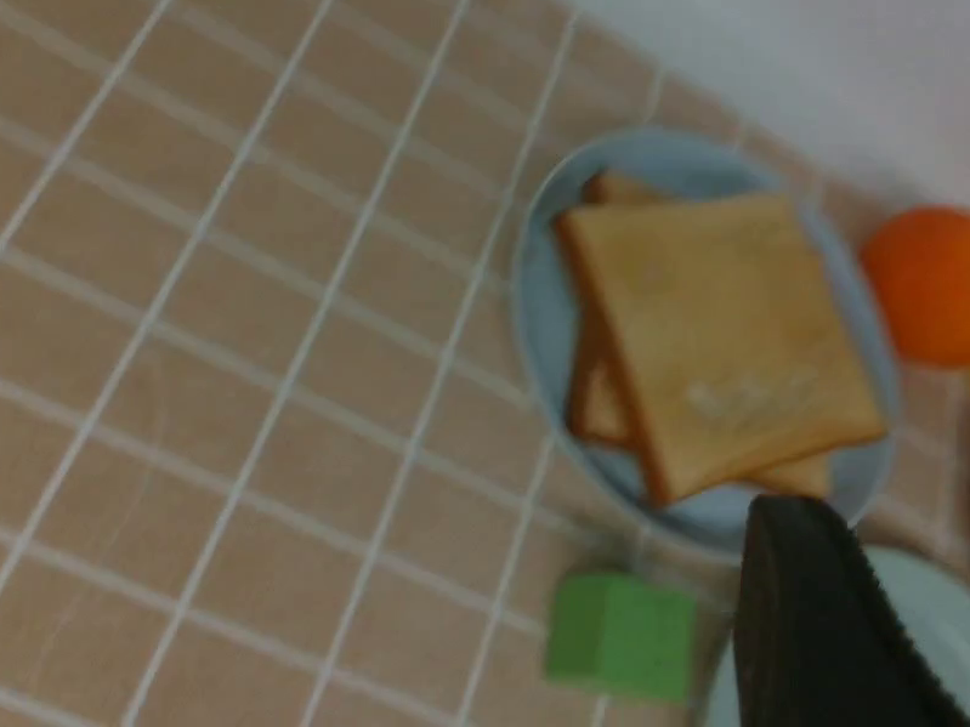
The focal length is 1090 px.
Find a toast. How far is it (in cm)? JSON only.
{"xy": [738, 376], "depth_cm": 47.3}
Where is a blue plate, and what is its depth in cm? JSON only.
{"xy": [668, 158], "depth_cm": 52.8}
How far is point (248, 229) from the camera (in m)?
0.40
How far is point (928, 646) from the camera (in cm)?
47.6
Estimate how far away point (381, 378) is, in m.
0.41
